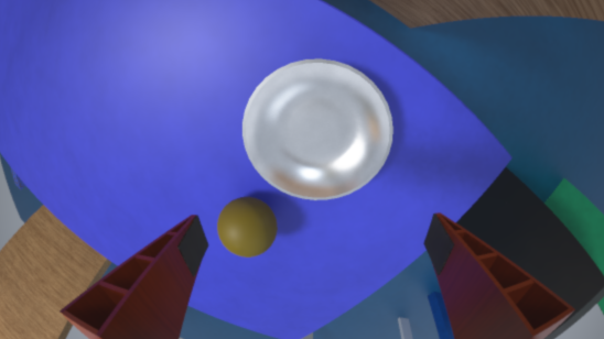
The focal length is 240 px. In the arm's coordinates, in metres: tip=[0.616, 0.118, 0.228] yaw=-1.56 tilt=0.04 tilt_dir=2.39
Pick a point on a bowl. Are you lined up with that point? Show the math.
Bowl: at (317, 129)
Where the gripper would land: (320, 123)
Error right in the picture ≈ -0.002 m
Error up in the picture ≈ -0.006 m
Picture right, in the arm's axes = (cos(yaw), sin(yaw)) = (cos(-1.56), sin(-1.56)) = (0.011, -1.000)
Picture up, in the arm's axes = (-sin(yaw), cos(yaw)) = (1.000, 0.011)
Move = error right * picture right + error up * picture up = -0.002 * (0.011, -1.000) + (-0.006) * (1.000, 0.011) = (-0.006, 0.002) m
Goal = tip + move = (0.616, 0.118) + (-0.006, 0.002) = (0.610, 0.120) m
Length of the move = sqrt((-0.006)^2 + 0.002^2) = 0.006 m
Lined up (within 0.02 m)? 0.006 < 0.02, so yes
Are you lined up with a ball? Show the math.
Ball: at (247, 227)
Where the gripper would land: (320, 123)
Error right in the picture ≈ -0.070 m
Error up in the picture ≈ -0.083 m
Picture right, in the arm's axes = (cos(yaw), sin(yaw)) = (cos(-1.56), sin(-1.56)) = (0.011, -1.000)
Picture up, in the arm's axes = (-sin(yaw), cos(yaw)) = (1.000, 0.011)
Move = error right * picture right + error up * picture up = -0.070 * (0.011, -1.000) + (-0.083) * (1.000, 0.011) = (-0.084, 0.069) m
Goal = tip + move = (0.616, 0.118) + (-0.084, 0.069) = (0.532, 0.187) m
Length of the move = sqrt((-0.084)^2 + 0.069^2) = 0.109 m
Lined up (within 0.02 m)? 0.109 >= 0.02, so no
